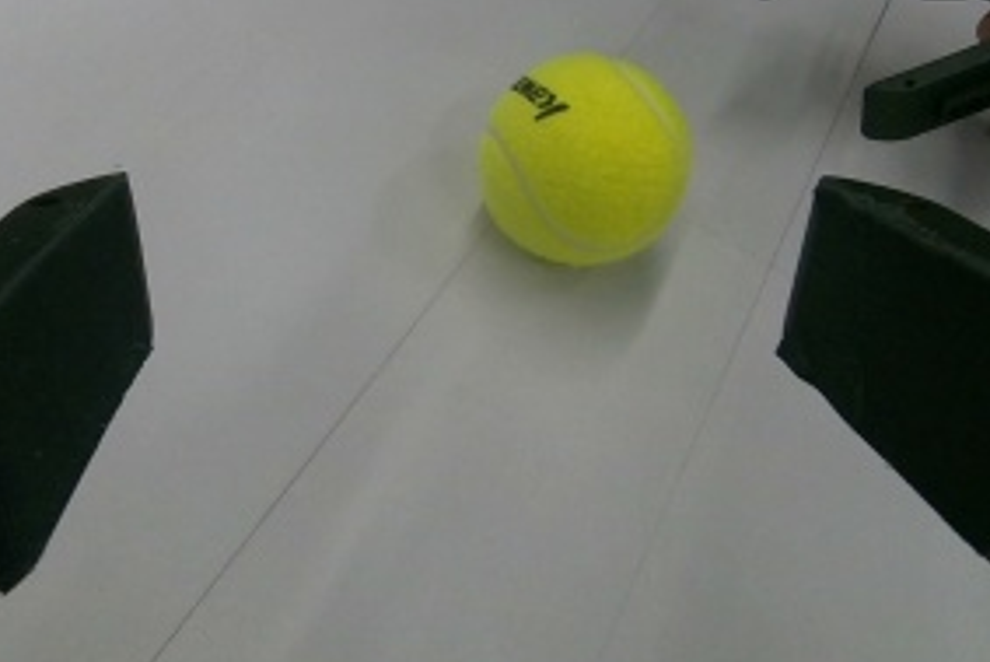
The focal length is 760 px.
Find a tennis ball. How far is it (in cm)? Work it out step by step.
Location: (585, 141)
Endpoints: (585, 54), (585, 264)
Span in pixels = 264 - 54 = 210 px
Physical span ≈ 6.3 cm
Depth = focal length * physical span / span in pixels = 760 * 6.3 / 210 = 22.8 cm
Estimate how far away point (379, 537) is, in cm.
20.1
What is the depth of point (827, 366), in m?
0.092
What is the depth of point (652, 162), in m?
0.218
